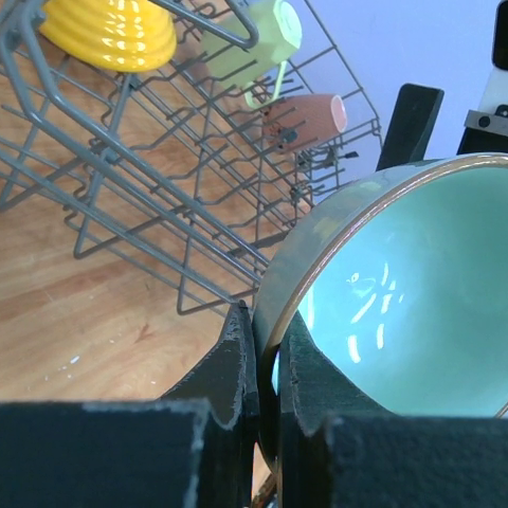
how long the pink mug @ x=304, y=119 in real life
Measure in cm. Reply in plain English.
Estimated 11.4 cm.

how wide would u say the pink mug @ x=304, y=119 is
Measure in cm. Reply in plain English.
It's about 7.1 cm across.

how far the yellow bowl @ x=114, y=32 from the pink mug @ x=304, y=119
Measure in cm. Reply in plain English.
I get 30.2 cm.

